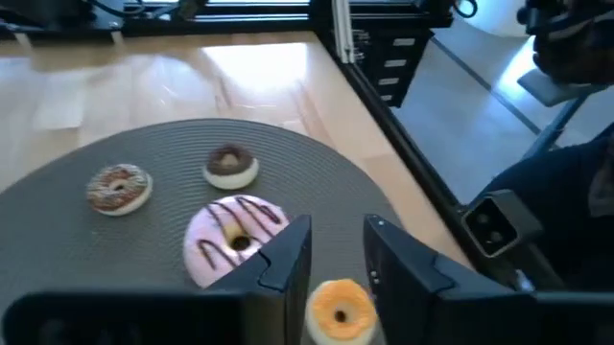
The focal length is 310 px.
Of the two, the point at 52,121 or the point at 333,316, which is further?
the point at 52,121

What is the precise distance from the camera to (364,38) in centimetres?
54.1

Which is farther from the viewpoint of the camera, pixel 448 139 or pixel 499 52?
pixel 499 52

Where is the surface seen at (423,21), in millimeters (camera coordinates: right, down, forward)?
(205, -278, 556)

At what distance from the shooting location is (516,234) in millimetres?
240

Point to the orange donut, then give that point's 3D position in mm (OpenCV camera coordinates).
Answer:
(342, 311), at (21, 88, 200)

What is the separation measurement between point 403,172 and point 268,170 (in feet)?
0.470

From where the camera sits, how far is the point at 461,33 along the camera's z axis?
2.454 meters

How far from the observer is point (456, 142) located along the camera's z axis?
5.173ft

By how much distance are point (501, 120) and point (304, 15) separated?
165.4 cm

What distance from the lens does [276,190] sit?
0.295 m

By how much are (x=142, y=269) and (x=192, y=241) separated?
0.164 ft

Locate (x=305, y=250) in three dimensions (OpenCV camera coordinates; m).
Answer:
(-0.001, 0.020, 0.081)

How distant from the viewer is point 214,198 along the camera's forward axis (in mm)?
280

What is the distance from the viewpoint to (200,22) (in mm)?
453

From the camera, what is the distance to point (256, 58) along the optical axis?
44.2 cm

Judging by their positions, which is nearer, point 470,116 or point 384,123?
point 384,123

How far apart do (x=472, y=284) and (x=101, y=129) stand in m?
0.364
